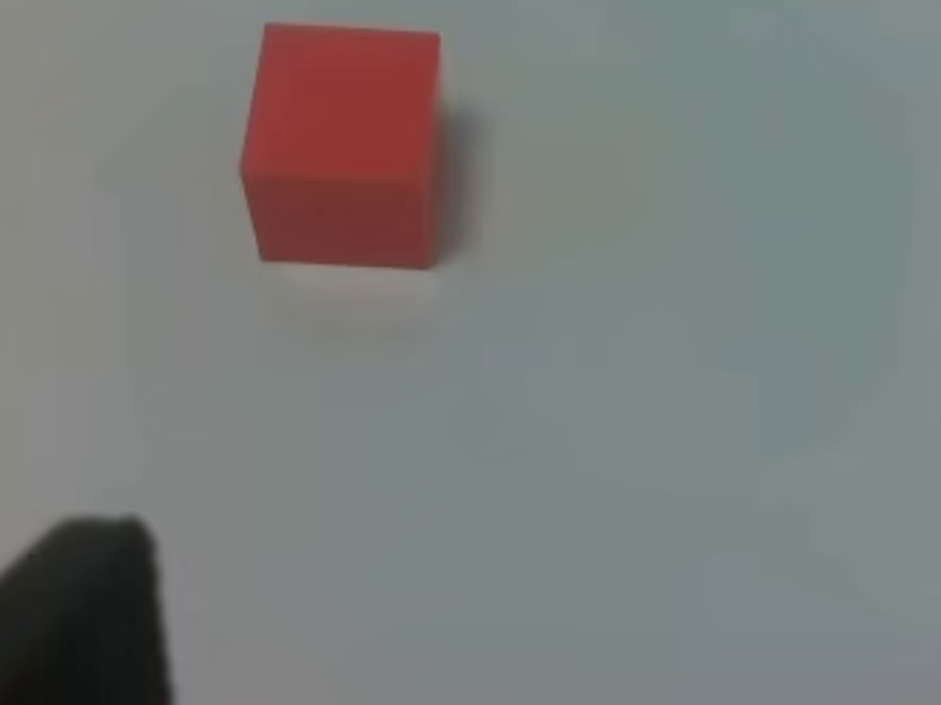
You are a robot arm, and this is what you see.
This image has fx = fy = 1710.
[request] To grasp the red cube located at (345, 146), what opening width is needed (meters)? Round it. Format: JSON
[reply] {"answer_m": 0.04}
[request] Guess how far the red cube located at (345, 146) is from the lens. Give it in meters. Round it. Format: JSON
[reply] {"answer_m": 0.38}
